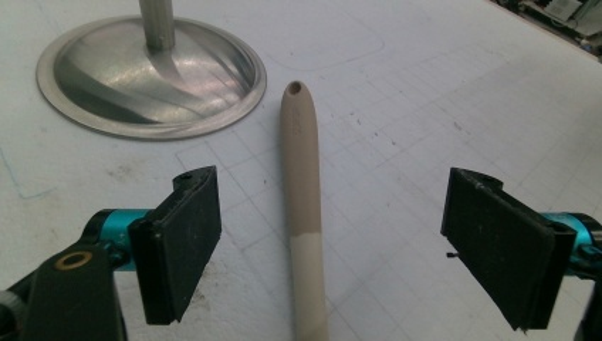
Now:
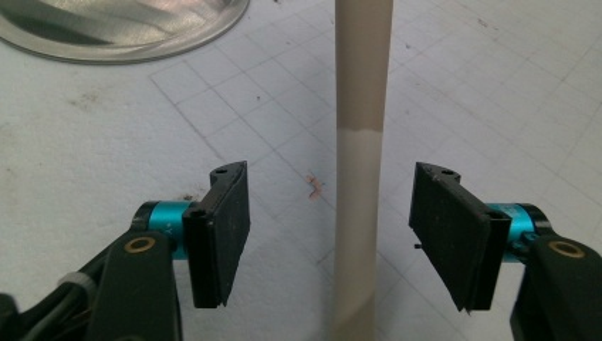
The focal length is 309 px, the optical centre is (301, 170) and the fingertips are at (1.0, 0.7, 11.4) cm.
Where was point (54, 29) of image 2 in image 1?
[103, 106]
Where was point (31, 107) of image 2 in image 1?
[76, 174]
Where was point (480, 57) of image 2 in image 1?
[453, 158]
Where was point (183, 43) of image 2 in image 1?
[208, 126]
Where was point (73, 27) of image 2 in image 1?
[120, 105]
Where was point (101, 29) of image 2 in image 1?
[141, 109]
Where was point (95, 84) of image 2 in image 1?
[130, 158]
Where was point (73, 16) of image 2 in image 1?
[119, 96]
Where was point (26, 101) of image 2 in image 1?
[72, 169]
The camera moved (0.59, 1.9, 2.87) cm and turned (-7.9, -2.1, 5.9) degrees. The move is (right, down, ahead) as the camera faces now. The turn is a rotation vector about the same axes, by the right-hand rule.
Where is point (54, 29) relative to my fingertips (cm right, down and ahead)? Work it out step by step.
Same point in image 1: (103, 106)
Lens distortion: small
Without the rotation = (103, 106) rotated by (7.9, 2.1, -5.9) degrees = (105, 83)
Disparity in y = 83 - 29 = 54 px
Pixels from centre = 83 - 170 = -87 px
Depth = (focal length · move down - pixels from centre · move ahead) / disparity = (309 · 1.9 - (-87) · 2.87) / 54 = (587.1 - (-249.69)) / 54 = 836.79 / 54 = 15.5 cm
Right of the camera ≈ -12.5 cm
Down from the camera ≈ -7.2 cm
Offset = (right, down, depth) - fingertips = (-12.5, -7.2, 15.5) - (1.0, 0.7, 11.4) = (-13.5, -7.9, 4.1) cm
Between the fingers? no
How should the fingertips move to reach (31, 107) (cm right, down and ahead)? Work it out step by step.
Same point in image 1: (76, 174)
Lens distortion: small
Without the rotation = (76, 174) rotated by (7.9, 2.1, -5.9) degrees = (92, 154)
Disparity in x = 92 - 31 = 61 px
Pixels from centre = 92 - 301 = -209 px
Depth = (focal length · move right - pixels from centre · move ahead) / disparity = (309 · 0.59 - (-209) · 2.87) / 61 = (182.31 - (-599.83)) / 61 = 782.14 / 61 = 12.8 cm
Right of the camera = (x - centre x) · depth / focal length = (31 - 301) · 12.8 / 309 = -11.2 cm
Down from the camera = (y - centre y) · depth / focal length = (107 - 170) · 12.8 / 309 = -2.6 cm
Offset = (right, down, depth) - fingertips = (-11.2, -2.6, 12.8) - (1.0, 0.7, 11.4) = (-12.2, -3.3, 1.4) cm
Between the fingers? no
